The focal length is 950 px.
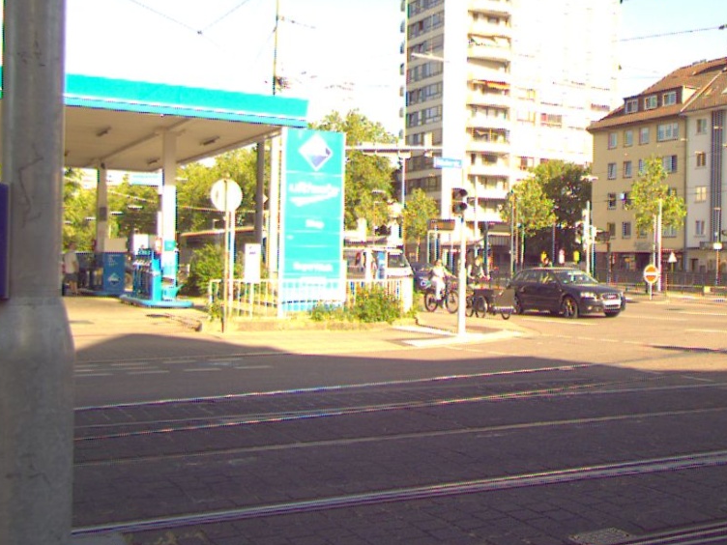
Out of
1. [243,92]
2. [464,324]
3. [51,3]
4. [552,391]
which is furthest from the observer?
[243,92]

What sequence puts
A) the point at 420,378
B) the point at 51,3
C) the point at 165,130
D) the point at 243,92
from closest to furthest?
the point at 51,3, the point at 420,378, the point at 243,92, the point at 165,130

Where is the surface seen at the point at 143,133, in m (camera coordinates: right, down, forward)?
(-6.36, -3.89, 28.37)

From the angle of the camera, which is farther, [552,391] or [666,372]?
[666,372]

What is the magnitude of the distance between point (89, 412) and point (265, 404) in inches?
59.3

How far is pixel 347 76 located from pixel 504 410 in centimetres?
2505

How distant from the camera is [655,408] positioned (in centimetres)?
856

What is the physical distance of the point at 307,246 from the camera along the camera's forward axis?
2000 centimetres

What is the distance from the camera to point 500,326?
19.7 m

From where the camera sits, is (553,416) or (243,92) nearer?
(553,416)

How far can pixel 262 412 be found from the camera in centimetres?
839

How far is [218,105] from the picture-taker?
76.8ft

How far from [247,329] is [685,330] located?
837cm

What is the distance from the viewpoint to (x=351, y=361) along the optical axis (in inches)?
487

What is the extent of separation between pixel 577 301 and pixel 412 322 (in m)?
8.78

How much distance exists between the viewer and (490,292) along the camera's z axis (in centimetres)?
2567

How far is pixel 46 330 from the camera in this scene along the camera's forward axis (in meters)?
16.4

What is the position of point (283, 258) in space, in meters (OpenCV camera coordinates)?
(-1.62, -0.28, 19.89)

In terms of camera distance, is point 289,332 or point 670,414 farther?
point 289,332

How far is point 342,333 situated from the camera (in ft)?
56.3

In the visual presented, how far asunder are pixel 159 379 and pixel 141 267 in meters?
16.9

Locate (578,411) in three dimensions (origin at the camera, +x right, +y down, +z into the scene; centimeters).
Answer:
(194, 120, 843)

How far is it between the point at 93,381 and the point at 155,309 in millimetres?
11591
